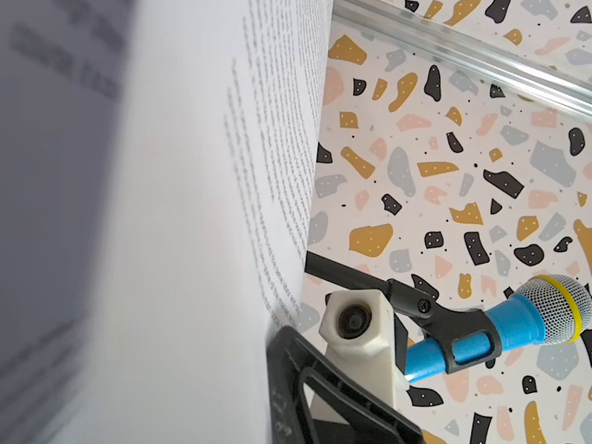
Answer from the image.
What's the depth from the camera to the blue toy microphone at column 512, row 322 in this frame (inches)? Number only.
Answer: 13.0
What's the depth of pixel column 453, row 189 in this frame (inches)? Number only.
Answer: 22.9
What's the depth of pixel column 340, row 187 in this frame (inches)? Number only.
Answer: 21.7
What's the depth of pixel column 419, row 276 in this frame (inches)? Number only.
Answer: 21.7
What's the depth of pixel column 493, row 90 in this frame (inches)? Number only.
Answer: 24.3
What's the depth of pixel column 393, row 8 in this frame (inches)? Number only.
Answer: 23.0
